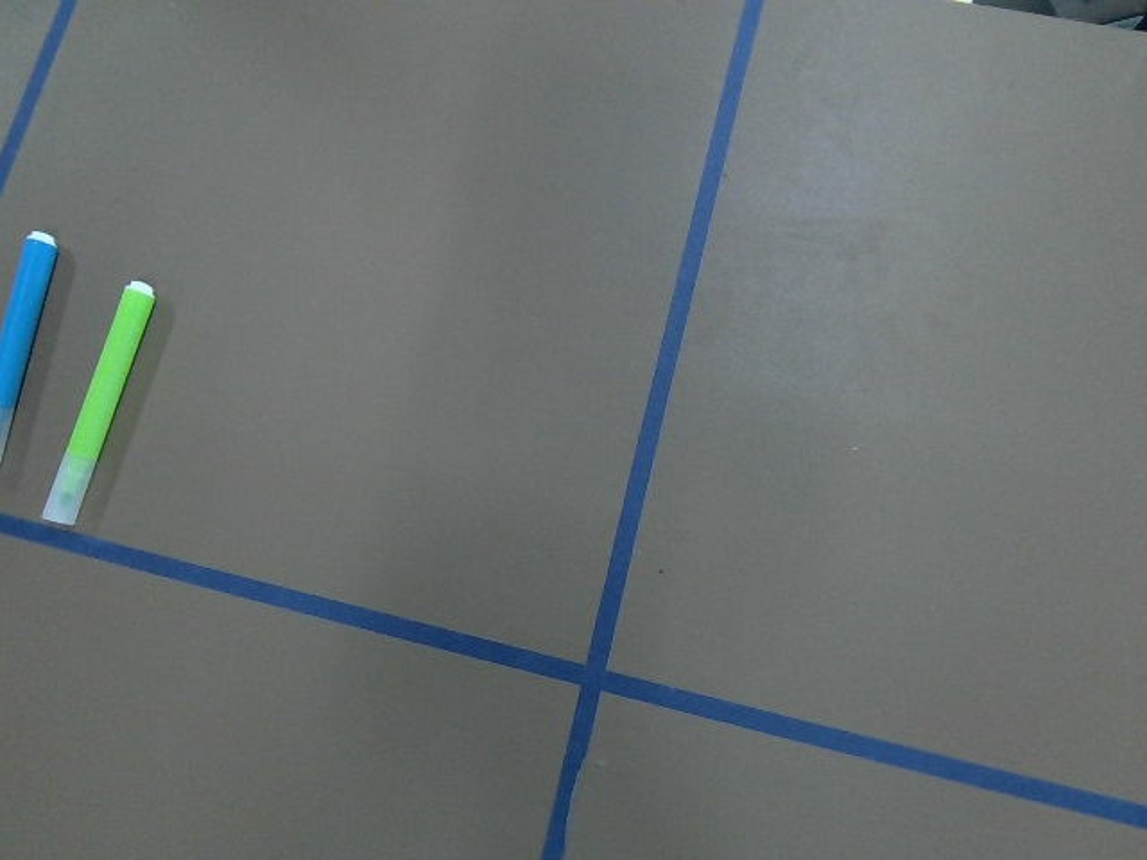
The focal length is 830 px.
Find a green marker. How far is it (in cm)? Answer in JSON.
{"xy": [137, 303], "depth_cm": 44.3}
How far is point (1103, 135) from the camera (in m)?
0.438
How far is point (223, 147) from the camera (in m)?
0.472
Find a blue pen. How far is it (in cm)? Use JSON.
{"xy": [38, 260], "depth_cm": 45.0}
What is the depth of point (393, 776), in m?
0.398
